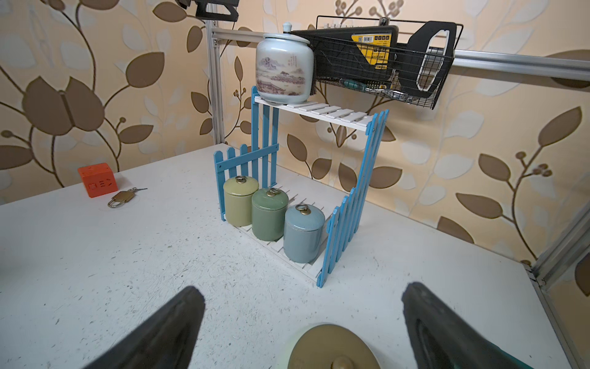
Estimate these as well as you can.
Distance from camera to the surface at 281,289: does it exceed 9 inches?
yes
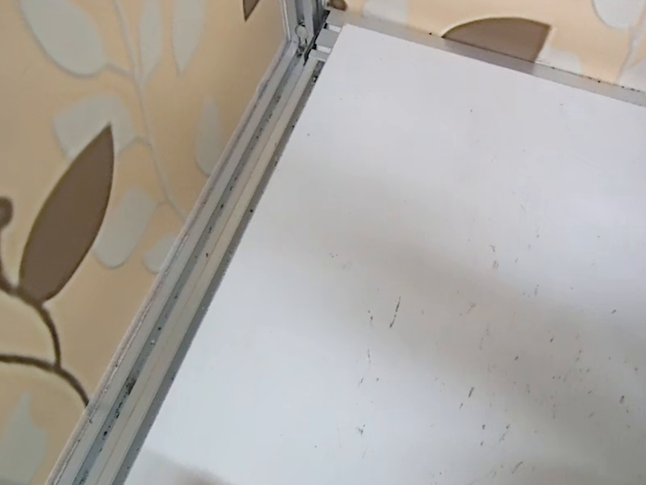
Distance from camera to the surface at 384,378: does it exceed 6 inches?
yes
